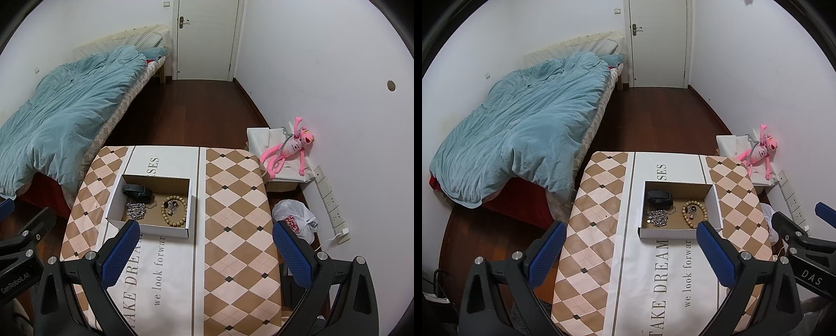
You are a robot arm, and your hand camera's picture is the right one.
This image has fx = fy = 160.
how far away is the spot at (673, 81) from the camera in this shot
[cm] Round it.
210 centimetres
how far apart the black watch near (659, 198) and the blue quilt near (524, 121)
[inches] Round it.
19 inches
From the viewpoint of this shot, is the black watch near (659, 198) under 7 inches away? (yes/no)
no
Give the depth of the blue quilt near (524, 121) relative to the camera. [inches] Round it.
17 inches
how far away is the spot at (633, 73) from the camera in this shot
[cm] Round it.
203 centimetres
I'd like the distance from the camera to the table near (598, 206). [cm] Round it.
42 centimetres
